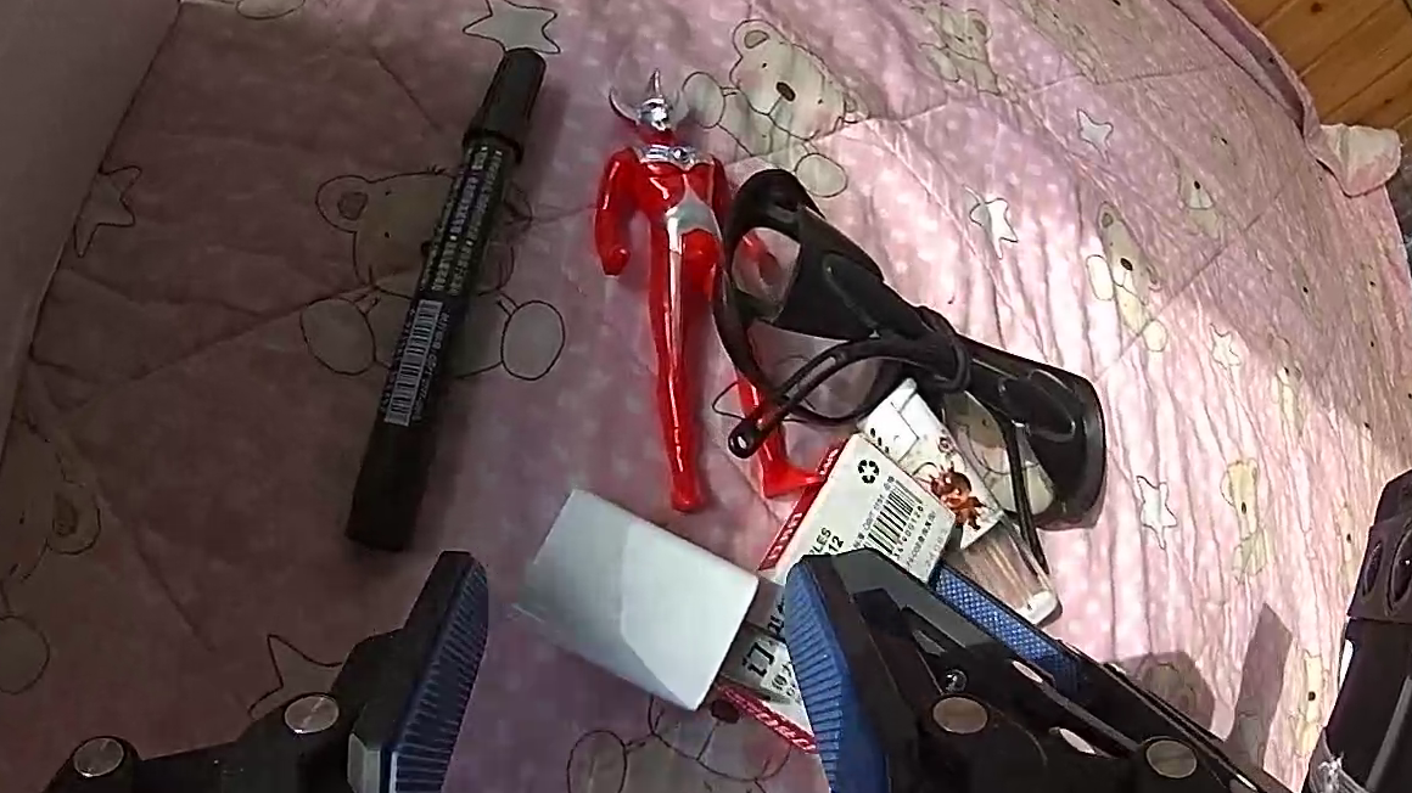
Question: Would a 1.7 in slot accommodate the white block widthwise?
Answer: Yes

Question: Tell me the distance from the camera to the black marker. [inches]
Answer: 6.2

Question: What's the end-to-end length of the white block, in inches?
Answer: 1.6

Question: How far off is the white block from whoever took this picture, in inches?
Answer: 5.4

